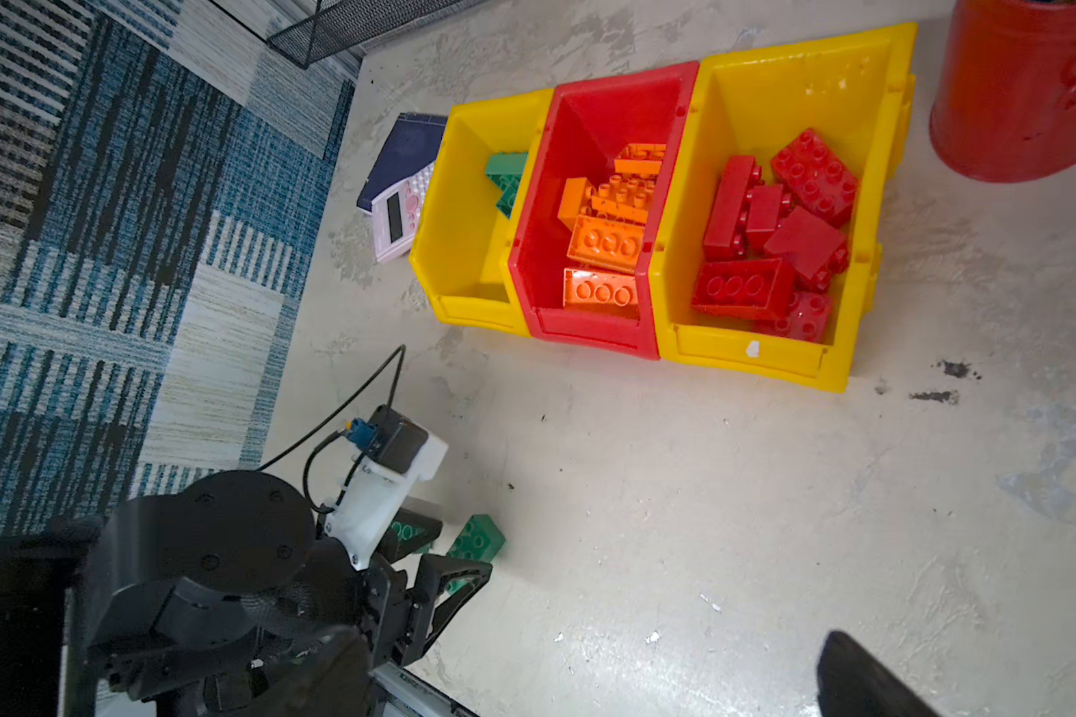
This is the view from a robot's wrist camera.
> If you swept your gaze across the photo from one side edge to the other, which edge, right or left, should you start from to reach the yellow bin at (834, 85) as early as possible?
right
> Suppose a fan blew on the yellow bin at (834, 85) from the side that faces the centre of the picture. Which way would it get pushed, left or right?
right
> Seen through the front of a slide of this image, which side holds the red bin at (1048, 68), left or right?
right
